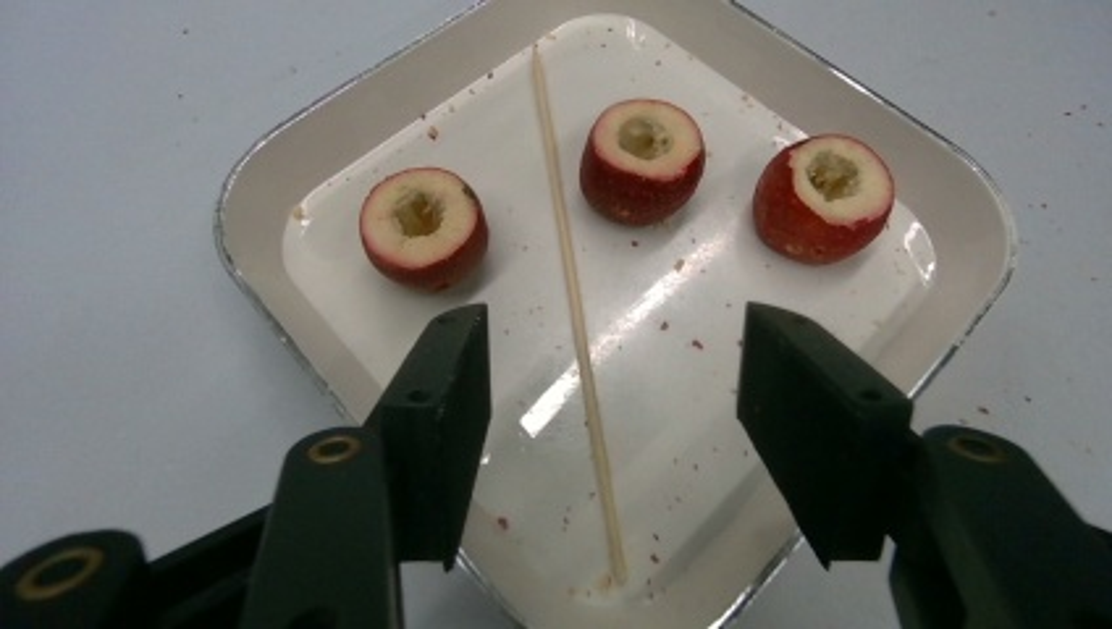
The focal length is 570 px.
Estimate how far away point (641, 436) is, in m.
0.128
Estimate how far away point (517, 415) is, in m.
0.130
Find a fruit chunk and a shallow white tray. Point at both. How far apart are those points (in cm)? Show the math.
Fruit chunk: pixel (423, 221), depth: about 13.8 cm
Shallow white tray: pixel (439, 111), depth: about 16.7 cm
Offset in the image plane: about 3.7 cm
Depth offset = 16.7 - 13.8 = 2.9 cm
Total distance = sqrt(offset in the image plane^2 + depth offset^2) = sqrt(3.7^2 + 2.9^2) = 4.7 cm
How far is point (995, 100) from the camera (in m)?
0.173
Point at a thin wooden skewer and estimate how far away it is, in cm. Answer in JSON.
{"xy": [596, 433], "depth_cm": 12.8}
